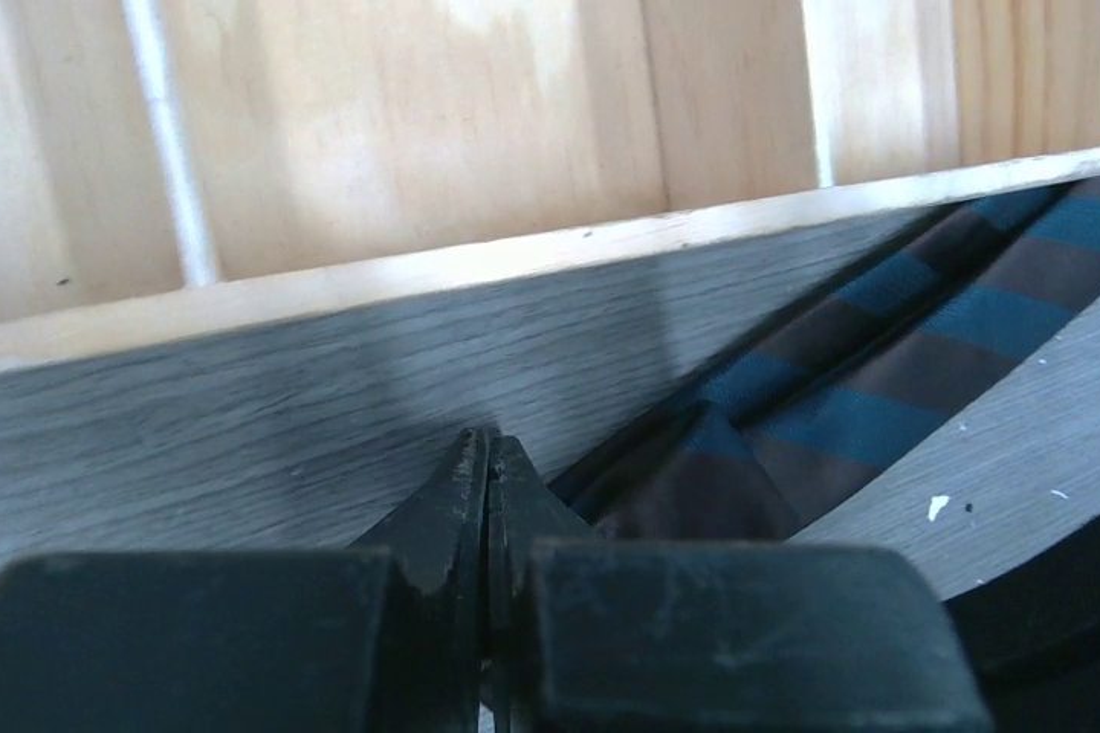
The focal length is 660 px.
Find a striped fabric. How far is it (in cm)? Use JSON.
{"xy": [808, 408], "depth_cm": 17.6}
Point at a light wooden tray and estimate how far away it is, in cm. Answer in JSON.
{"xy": [265, 151], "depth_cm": 12.9}
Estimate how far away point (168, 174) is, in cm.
12.1
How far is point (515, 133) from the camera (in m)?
0.146
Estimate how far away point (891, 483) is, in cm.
20.4
